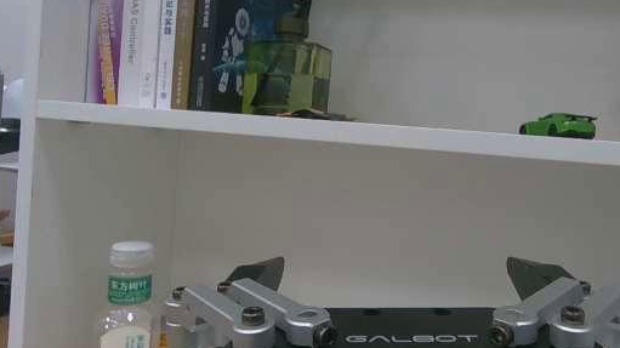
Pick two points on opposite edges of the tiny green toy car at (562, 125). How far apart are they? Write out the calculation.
True size ≈ 6.4 cm
Opposite edges: (525, 123), (596, 127)
Size in the image = √((596 - 525)² + (127 - 123)²) = 71 px
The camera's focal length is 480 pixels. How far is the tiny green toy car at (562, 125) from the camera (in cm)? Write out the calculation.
Distance from the camera = focal length · true size / size in the image = 480 · 6.4 / 71 = 43.3 cm
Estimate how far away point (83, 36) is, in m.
0.516
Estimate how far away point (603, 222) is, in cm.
57.0
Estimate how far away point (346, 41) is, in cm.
64.0
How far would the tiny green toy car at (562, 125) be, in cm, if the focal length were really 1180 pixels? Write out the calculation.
Distance from the camera = focal length · true size / size in the image = 1180 · 6.4 / 71 = 106.4 cm
